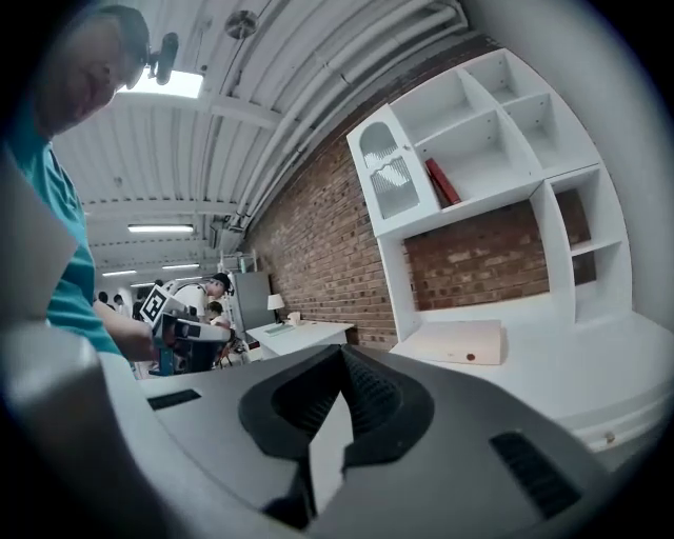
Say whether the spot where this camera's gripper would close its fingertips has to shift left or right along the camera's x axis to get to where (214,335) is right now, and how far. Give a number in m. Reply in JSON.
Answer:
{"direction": "left", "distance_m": 0.199}

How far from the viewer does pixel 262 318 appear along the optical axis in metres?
2.154

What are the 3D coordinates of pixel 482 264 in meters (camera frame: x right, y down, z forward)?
(0.707, -0.033, 0.638)

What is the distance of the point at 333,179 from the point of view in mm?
1308

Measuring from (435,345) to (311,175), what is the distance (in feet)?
5.840

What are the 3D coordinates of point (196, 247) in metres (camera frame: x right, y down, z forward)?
(-4.372, -0.709, 3.806)

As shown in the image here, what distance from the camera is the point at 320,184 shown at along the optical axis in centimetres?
143.2

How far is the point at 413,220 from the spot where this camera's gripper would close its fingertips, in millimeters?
612

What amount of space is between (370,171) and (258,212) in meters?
2.599

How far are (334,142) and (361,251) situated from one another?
109.2 centimetres

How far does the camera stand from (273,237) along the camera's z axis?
2.286 metres

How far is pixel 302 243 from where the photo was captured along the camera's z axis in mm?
1712

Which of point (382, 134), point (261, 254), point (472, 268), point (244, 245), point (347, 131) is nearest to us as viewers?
point (382, 134)

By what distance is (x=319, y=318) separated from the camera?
1621 millimetres

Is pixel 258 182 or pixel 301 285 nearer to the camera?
pixel 301 285

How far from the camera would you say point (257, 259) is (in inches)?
114.64

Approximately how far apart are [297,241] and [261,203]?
103.3cm

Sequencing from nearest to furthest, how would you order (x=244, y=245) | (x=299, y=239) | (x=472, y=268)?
(x=472, y=268) < (x=299, y=239) < (x=244, y=245)

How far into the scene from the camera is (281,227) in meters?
2.058

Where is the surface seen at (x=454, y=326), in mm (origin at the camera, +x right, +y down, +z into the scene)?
(440, 216, 523)

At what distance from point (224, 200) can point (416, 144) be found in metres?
3.202

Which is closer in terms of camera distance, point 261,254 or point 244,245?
point 261,254

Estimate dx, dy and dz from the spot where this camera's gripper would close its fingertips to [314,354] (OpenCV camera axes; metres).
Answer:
(-0.011, 0.002, -0.010)

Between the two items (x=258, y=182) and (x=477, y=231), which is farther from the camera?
(x=258, y=182)

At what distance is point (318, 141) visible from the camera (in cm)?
139.0

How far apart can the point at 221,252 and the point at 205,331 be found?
9.590ft

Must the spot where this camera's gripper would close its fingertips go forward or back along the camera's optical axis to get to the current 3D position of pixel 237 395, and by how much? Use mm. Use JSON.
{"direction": "back", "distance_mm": 65}
